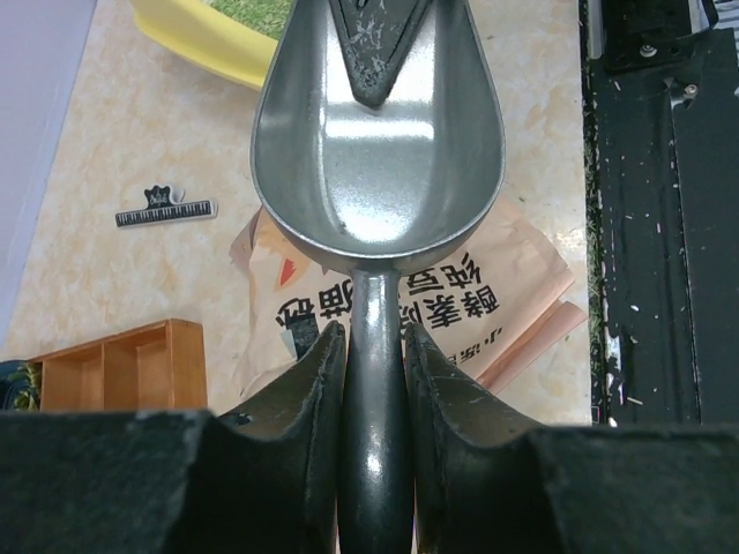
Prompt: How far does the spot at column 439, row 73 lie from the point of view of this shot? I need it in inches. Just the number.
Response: 6.7

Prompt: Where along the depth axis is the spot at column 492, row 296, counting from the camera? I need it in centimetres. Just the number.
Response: 30.4

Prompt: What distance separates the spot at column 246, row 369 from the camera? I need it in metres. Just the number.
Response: 0.323

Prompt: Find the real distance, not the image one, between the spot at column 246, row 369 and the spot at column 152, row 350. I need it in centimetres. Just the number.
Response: 23.5

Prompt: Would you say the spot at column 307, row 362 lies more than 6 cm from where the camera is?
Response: Yes

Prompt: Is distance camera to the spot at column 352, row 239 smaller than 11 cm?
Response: No

